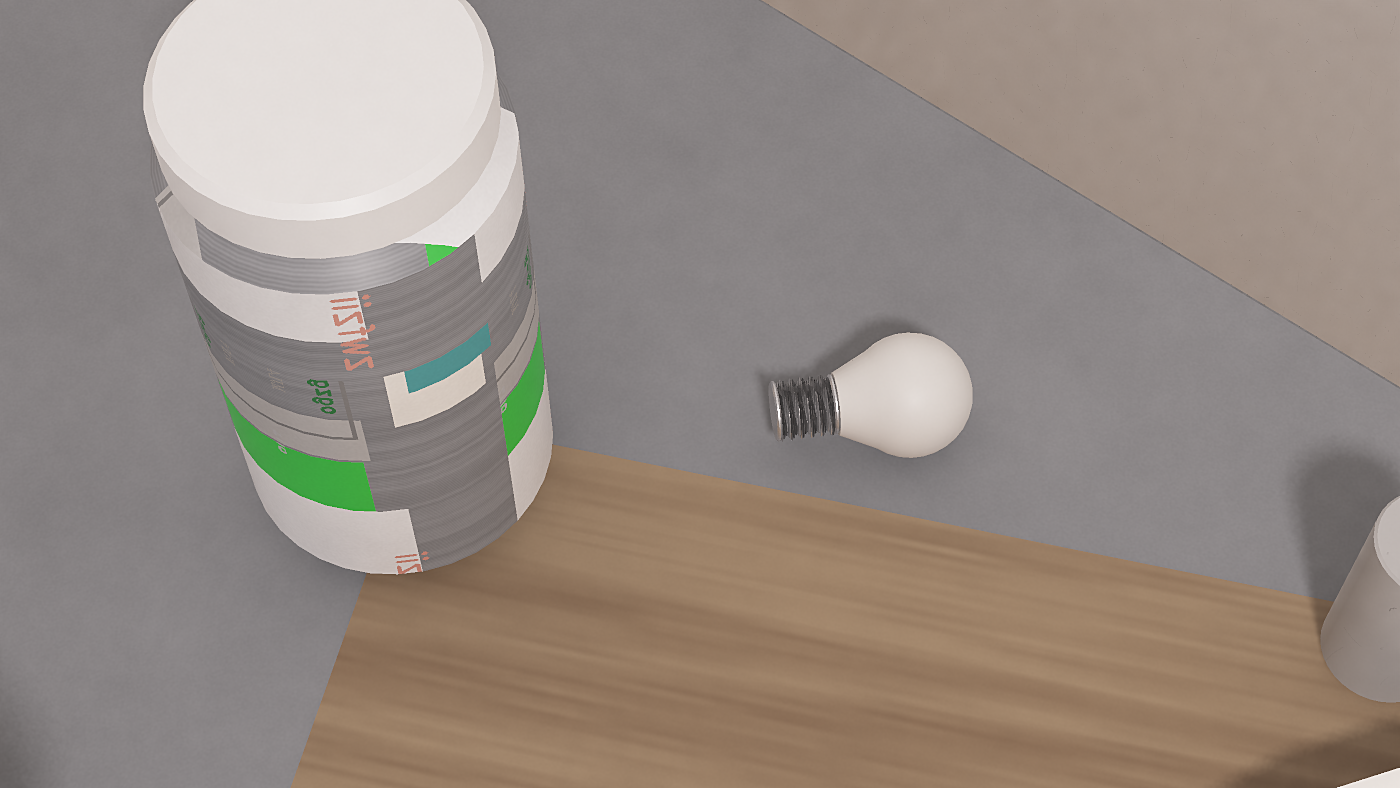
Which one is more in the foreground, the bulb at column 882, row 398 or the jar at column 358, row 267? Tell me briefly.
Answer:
The jar is nearer.
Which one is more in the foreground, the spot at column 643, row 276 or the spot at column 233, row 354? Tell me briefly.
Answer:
The spot at column 233, row 354 is nearer.
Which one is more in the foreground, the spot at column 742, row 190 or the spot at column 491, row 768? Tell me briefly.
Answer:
The spot at column 491, row 768 is nearer.
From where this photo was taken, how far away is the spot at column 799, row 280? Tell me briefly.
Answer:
I'd estimate 0.529 meters.
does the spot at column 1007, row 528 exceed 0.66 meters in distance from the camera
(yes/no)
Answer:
No.
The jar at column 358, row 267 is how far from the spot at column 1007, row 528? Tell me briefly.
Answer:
Just about 0.172 meters.
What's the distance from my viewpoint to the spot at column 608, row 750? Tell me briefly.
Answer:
The camera is 0.464 meters from the spot at column 608, row 750.
